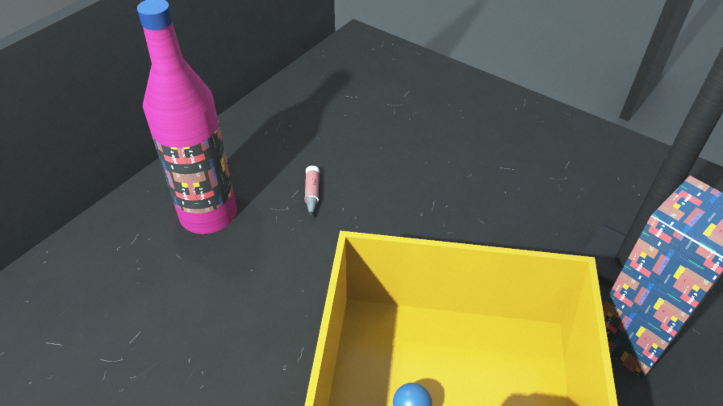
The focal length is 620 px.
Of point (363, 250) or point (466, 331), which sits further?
point (466, 331)

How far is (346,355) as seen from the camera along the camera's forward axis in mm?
677

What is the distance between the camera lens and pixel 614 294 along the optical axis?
627 millimetres

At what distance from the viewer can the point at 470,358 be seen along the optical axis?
676 mm

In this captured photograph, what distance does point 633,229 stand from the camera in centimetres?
70.3

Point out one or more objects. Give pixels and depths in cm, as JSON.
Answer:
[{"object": "box", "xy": [666, 275], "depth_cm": 56.5}, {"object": "bottle", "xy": [185, 129], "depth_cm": 66.9}, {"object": "marker", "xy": [311, 188], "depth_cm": 82.6}]

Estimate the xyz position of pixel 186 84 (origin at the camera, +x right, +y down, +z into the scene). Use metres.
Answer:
(-0.184, -0.126, 0.651)

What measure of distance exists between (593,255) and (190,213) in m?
0.501

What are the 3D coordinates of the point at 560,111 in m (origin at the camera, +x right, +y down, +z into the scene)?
(0.312, -0.144, 0.969)

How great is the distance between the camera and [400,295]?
706mm

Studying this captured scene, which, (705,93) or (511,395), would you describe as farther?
(511,395)

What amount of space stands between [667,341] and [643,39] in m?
1.869

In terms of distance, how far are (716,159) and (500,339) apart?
1410 millimetres

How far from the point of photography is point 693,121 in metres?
0.581

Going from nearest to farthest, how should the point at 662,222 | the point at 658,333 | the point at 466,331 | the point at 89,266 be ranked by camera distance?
1. the point at 662,222
2. the point at 658,333
3. the point at 466,331
4. the point at 89,266

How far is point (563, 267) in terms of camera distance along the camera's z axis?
24.82 inches

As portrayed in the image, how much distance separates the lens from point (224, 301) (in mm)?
727

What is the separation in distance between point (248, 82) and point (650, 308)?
73.6 centimetres
